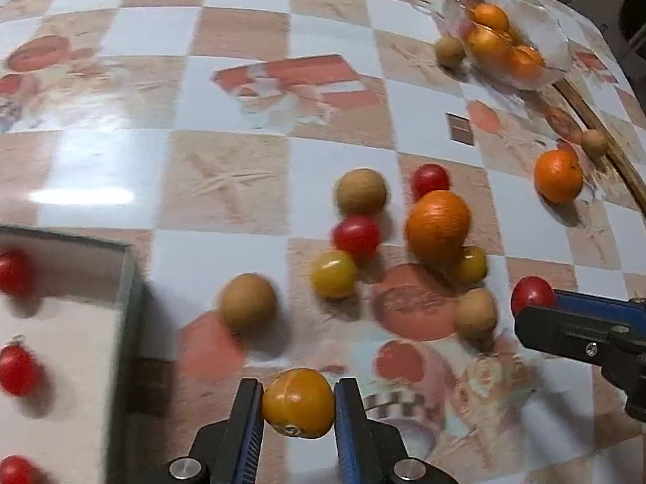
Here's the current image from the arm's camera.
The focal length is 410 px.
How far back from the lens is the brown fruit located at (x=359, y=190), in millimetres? 194 mm.
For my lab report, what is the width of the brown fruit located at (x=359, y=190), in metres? 0.026 m.
